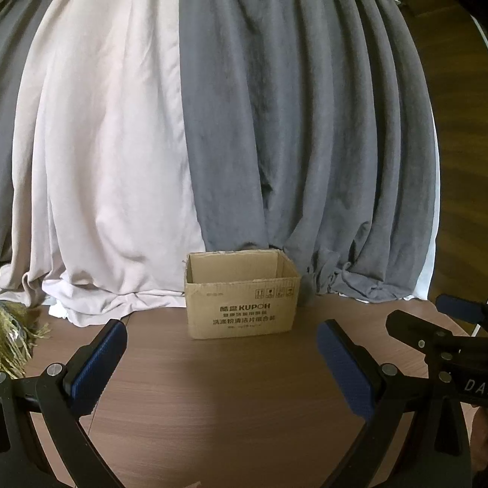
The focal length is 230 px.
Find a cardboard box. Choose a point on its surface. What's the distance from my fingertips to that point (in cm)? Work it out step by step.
Where the fingertips would meet: pixel (221, 315), depth ≈ 13.1 cm
Cardboard box: pixel (238, 294), depth ≈ 44.2 cm
Forward = object depth − fingertip depth = 44.2 − 13.1 = 31.1 cm
Right of the fingertips ≈ 3.1 cm
Down from the fingertips ≈ 4.1 cm
Straight-line distance = √(forward² + right² + down²) = √(31.1² + 3.1² + 4.1²) = 31.5 cm
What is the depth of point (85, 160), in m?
0.406
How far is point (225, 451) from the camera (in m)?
0.248
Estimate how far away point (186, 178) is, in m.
0.496
